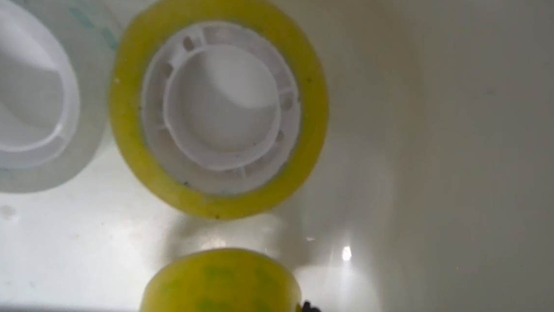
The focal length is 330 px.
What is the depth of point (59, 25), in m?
0.065
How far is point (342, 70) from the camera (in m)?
0.088
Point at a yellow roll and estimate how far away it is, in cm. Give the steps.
Position in the image: (193, 6)
Opposite edges: (111, 83), (327, 123)
Apparent span = √((327 - 111)² + (123 - 83)²) = 220 px
Real span ≈ 4.6 cm
Depth = focal length × real span / apparent span = 330 × 4.6 / 220 = 6.9 cm
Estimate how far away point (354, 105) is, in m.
0.092
